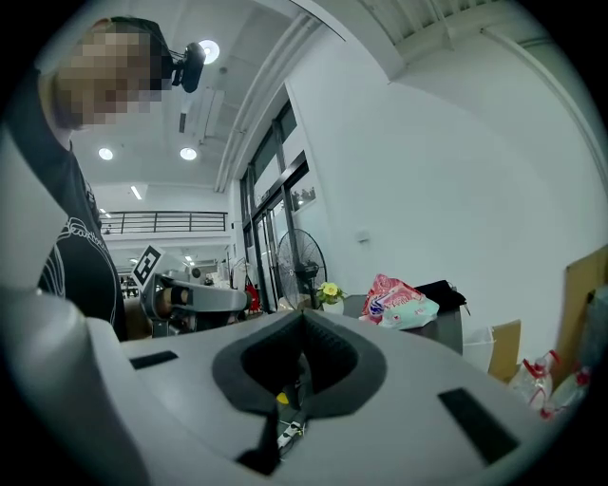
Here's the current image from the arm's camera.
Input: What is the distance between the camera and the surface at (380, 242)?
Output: around 98.8 cm
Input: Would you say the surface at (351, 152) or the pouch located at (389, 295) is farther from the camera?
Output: the surface at (351, 152)
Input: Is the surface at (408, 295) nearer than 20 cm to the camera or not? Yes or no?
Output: no
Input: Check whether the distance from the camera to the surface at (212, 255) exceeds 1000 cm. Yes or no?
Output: no
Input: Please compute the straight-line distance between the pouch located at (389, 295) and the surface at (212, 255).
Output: around 610.9 cm
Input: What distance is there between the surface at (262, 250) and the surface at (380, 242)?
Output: around 286.8 cm
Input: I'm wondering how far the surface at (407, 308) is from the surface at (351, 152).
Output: around 127.7 cm
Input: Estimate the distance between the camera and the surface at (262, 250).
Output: around 339.0 cm
